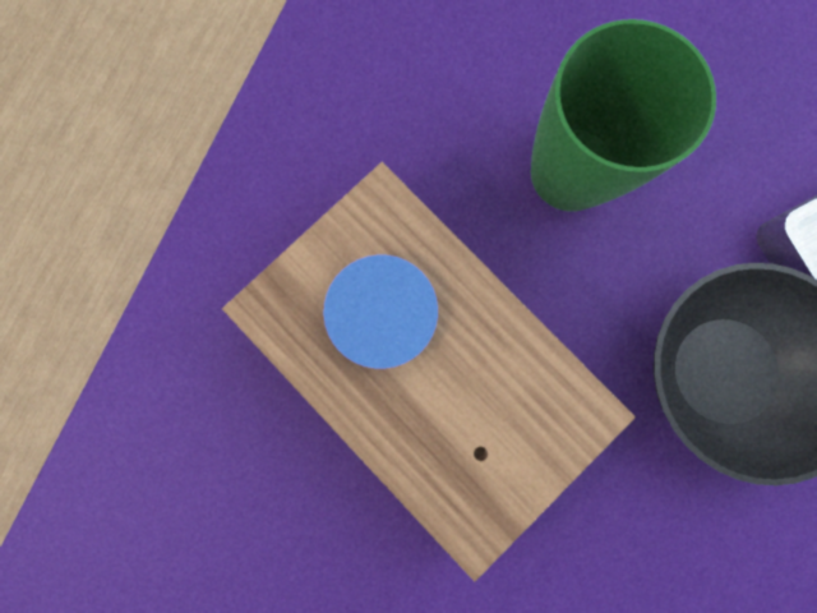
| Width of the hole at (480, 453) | 0.007 meters |
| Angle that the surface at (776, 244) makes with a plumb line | 0 deg |
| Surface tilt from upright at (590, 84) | 6 deg |
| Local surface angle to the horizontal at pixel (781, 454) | 57 deg |
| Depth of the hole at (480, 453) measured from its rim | 0.010 meters |
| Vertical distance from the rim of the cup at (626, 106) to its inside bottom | 0.083 meters |
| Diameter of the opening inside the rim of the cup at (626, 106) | 0.065 meters |
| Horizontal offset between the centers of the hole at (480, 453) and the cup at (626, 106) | 0.168 meters |
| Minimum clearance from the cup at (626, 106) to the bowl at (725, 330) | 0.058 meters |
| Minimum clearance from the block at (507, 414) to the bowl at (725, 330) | 0.020 meters |
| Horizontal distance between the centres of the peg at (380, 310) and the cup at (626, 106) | 0.142 meters |
